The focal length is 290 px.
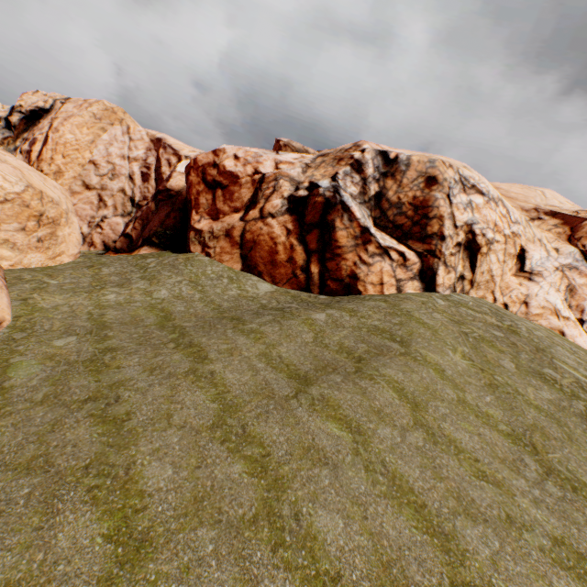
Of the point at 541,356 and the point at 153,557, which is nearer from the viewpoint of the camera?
the point at 153,557

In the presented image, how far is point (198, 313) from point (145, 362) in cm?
661

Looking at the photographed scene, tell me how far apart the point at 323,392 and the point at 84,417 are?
25.0 ft

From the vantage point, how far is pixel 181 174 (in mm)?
36156

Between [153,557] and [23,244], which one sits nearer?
[153,557]

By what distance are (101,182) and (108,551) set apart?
200ft

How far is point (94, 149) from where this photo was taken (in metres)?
53.4

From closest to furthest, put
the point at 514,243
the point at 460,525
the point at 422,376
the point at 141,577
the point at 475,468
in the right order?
the point at 141,577 < the point at 460,525 < the point at 475,468 < the point at 422,376 < the point at 514,243

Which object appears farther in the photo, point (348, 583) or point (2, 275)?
point (2, 275)

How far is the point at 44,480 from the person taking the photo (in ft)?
21.8

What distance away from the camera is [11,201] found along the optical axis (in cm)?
2067

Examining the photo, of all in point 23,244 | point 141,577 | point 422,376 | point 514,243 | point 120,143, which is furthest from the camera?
point 120,143

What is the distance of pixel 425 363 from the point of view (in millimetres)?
13711

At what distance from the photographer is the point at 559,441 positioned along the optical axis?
1110cm

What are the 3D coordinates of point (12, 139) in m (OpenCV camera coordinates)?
(-57.41, -31.37, 59.94)

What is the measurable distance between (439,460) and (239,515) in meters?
6.23

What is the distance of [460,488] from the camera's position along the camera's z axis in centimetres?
831

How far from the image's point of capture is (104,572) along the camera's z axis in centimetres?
521

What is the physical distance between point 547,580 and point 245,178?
94.4 ft

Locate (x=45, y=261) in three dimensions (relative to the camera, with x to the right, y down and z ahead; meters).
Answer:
(-20.01, -2.55, 23.67)

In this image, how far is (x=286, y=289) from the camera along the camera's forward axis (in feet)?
80.5

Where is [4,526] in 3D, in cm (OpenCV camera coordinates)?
(-558, 449, 566)

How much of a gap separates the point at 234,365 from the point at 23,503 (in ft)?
22.8
